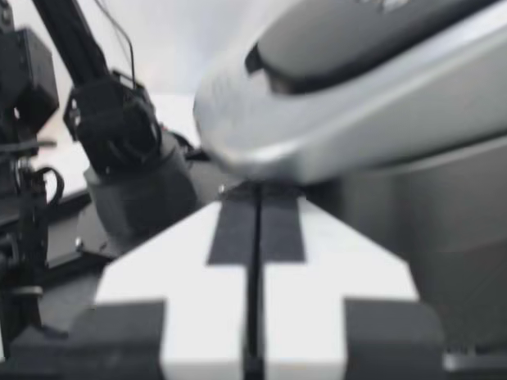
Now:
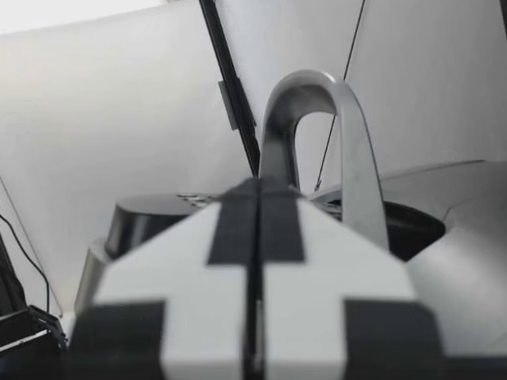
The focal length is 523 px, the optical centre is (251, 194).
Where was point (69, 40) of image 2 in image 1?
out of view
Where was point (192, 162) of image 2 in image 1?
out of view
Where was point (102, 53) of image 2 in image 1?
out of view
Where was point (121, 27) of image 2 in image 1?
out of view
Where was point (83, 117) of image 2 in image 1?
out of view
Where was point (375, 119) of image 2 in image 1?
out of view
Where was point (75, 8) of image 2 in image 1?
out of view
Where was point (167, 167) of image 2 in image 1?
out of view
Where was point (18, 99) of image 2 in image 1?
out of view
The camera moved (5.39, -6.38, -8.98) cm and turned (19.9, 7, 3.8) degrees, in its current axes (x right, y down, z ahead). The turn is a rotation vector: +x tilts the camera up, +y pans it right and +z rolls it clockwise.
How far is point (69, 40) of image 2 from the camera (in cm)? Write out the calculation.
In image 1: out of view, so can't triangulate
Depth ≈ 92.7 cm
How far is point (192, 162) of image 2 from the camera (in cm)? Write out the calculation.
In image 1: out of view, so can't triangulate
Depth ≈ 95.5 cm
